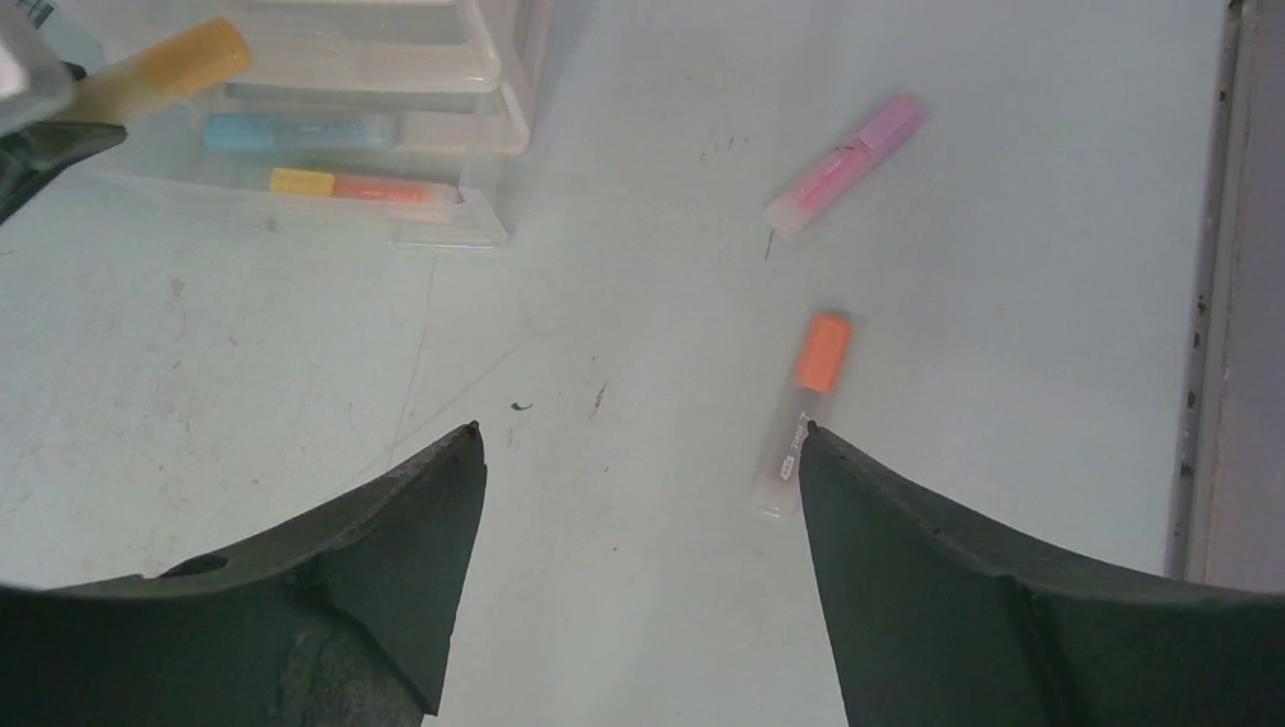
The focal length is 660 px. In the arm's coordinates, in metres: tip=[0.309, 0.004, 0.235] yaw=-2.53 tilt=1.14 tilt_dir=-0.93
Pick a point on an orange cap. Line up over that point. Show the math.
Orange cap: at (819, 370)
Spot straight below the gripper: (669, 493)
Error right in the image: about 0.084 m
Error up in the image: about 0.066 m
Image right, in the arm's axes = (cos(yaw), sin(yaw)) = (cos(-2.53), sin(-2.53)) = (-0.819, -0.574)
Image up, in the arm's axes = (-sin(yaw), cos(yaw)) = (0.574, -0.819)
Move = error right * image right + error up * image up = 0.084 * (-0.819, -0.574) + 0.066 * (0.574, -0.819) = (-0.031, -0.102) m
Goal = tip + move = (0.309, 0.004) + (-0.031, -0.102) = (0.278, -0.098) m
Distance to move = sqrt((-0.031)^2 + (-0.102)^2) = 0.107 m
Already lined up (within 0.02 m)? 0.107 >= 0.02, so no
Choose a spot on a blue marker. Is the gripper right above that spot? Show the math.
Blue marker: at (238, 132)
Spot straight below the gripper: (669, 493)
Error right in the image: about -0.266 m
Error up in the image: about 0.220 m
Image right, in the arm's axes = (cos(yaw), sin(yaw)) = (cos(-2.53), sin(-2.53)) = (-0.819, -0.574)
Image up, in the arm's axes = (-sin(yaw), cos(yaw)) = (0.574, -0.819)
Move = error right * image right + error up * image up = -0.266 * (-0.819, -0.574) + 0.220 * (0.574, -0.819) = (0.344, -0.027) m
Goal = tip + move = (0.309, 0.004) + (0.344, -0.027) = (0.653, -0.023) m
Distance to move = sqrt(0.344^2 + (-0.027)^2) = 0.345 m
Lined up (within 0.02 m)? 0.345 >= 0.02, so no
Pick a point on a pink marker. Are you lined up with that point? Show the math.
Pink marker: at (849, 162)
Spot straight below the gripper: (669, 493)
Error right in the image: about 0.110 m
Error up in the image: about 0.194 m
Image right, in the arm's axes = (cos(yaw), sin(yaw)) = (cos(-2.53), sin(-2.53)) = (-0.819, -0.574)
Image up, in the arm's axes = (-sin(yaw), cos(yaw)) = (0.574, -0.819)
Move = error right * image right + error up * image up = 0.110 * (-0.819, -0.574) + 0.194 * (0.574, -0.819) = (0.021, -0.222) m
Goal = tip + move = (0.309, 0.004) + (0.021, -0.222) = (0.330, -0.218) m
Distance to move = sqrt(0.021^2 + (-0.222)^2) = 0.223 m
Lined up (within 0.02 m)? 0.223 >= 0.02, so no
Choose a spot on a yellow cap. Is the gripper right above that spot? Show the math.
Yellow cap: at (194, 59)
Spot straight below the gripper: (669, 493)
Error right in the image: about -0.219 m
Error up in the image: about 0.195 m
Image right, in the arm's axes = (cos(yaw), sin(yaw)) = (cos(-2.53), sin(-2.53)) = (-0.819, -0.574)
Image up, in the arm's axes = (-sin(yaw), cos(yaw)) = (0.574, -0.819)
Move = error right * image right + error up * image up = -0.219 * (-0.819, -0.574) + 0.195 * (0.574, -0.819) = (0.291, -0.034) m
Goal = tip + move = (0.309, 0.004) + (0.291, -0.034) = (0.600, -0.030) m
Distance to move = sqrt(0.291^2 + (-0.034)^2) = 0.293 m
Lined up (within 0.02 m)? 0.293 >= 0.02, so no
